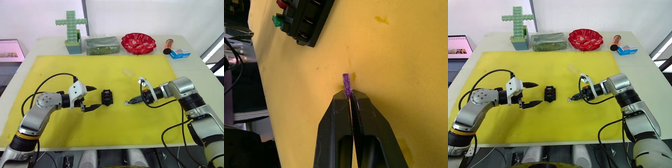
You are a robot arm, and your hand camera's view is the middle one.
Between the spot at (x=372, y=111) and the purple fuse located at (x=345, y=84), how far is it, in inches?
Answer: ~1.3 in
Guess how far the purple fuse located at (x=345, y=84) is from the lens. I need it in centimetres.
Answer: Around 10.2 cm.
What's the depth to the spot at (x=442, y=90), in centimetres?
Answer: It's 6.2 cm away.
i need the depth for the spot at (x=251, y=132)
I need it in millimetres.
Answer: Close to 291 mm.
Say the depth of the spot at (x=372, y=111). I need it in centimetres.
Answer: 7.4 cm, roughly.
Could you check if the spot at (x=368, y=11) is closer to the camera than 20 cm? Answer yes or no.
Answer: yes
